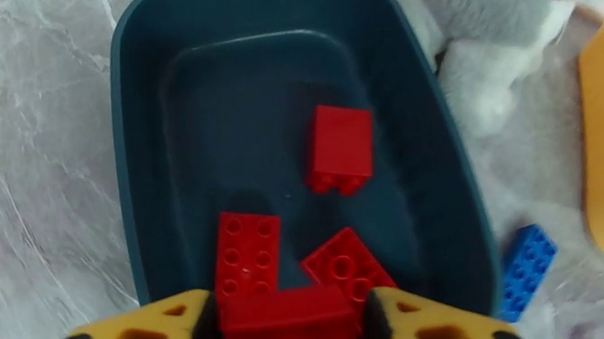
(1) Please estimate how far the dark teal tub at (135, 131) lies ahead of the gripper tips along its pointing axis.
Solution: 10.0 cm
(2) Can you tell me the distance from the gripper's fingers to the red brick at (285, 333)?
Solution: 1.3 cm
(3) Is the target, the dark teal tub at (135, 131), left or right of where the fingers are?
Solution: left
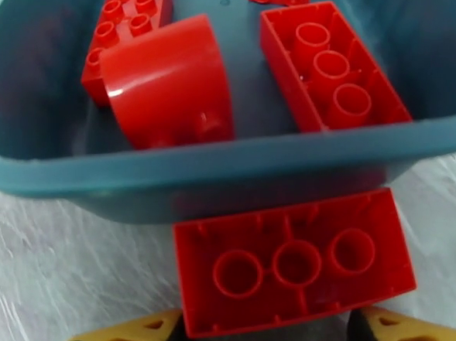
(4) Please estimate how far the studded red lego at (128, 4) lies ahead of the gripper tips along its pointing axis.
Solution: 8.7 cm
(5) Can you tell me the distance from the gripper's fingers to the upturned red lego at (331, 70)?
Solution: 8.6 cm
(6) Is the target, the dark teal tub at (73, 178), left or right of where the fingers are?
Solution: left
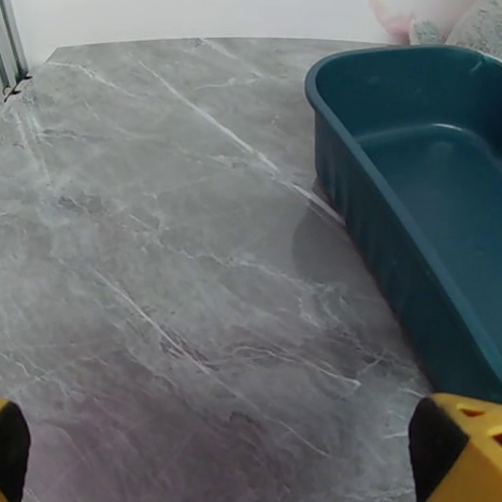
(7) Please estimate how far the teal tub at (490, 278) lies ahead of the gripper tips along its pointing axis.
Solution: 10.7 cm
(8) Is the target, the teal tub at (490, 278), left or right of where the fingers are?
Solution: right
